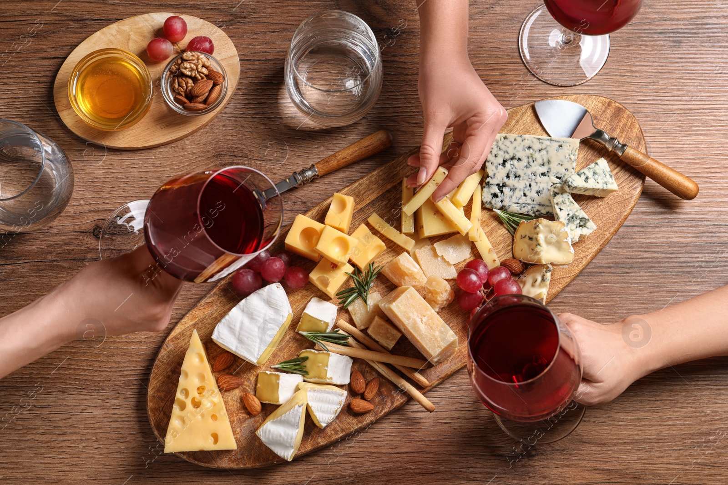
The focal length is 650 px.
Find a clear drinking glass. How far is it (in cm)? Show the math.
Location: (334, 68)
Opposite edges: (333, 125), (334, 10)
Apparent span = √((334 − 333)² + (125 − 10)²) = 115 px
Actual span ≈ 12.2 cm
Depth = focal length × actual span ÷ apparent span = 650 × 12.2 ÷ 115 = 69.0 cm
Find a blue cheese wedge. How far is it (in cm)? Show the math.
Location: (527, 172)
Opposite edges: (482, 200), (578, 139)
Apparent span = √((578 − 482)² + (200 − 139)²) = 114 px
Actual span ≈ 11.9 cm
Depth = focal length × actual span ÷ apparent span = 650 × 11.9 ÷ 114 = 67.9 cm
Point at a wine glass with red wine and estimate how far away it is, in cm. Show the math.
Location: (199, 223)
Opposite edges: (99, 242), (281, 207)
Apparent span = √((281 − 99)² + (242 − 207)²) = 185 px
Actual span ≈ 14.5 cm
Depth = focal length × actual span ÷ apparent span = 650 × 14.5 ÷ 185 = 50.9 cm
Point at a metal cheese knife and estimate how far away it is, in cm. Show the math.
Location: (586, 128)
Opposite edges: (535, 102), (697, 194)
Apparent span = √((697 − 535)² + (194 − 102)²) = 186 px
Actual span ≈ 19.7 cm
Depth = focal length × actual span ÷ apparent span = 650 × 19.7 ÷ 186 = 68.8 cm
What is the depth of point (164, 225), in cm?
49.2
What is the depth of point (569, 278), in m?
0.679
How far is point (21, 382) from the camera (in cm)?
67.1
